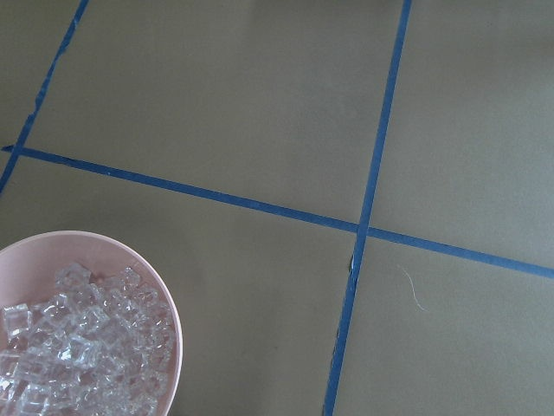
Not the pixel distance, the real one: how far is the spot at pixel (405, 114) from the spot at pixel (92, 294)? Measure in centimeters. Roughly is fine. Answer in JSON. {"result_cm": 39}
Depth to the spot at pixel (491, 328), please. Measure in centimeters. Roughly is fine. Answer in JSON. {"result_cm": 40}
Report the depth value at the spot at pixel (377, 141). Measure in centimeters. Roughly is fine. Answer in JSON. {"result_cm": 46}
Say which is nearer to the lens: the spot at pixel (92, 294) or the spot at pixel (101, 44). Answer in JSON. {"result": "spot at pixel (92, 294)"}
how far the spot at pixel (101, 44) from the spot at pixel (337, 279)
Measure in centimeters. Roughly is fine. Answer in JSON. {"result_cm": 40}
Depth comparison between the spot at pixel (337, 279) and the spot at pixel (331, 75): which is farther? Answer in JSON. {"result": "spot at pixel (331, 75)"}
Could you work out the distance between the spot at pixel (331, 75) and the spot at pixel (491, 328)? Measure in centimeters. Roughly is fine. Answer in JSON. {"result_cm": 33}
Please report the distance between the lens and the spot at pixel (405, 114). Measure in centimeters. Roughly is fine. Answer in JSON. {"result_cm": 47}
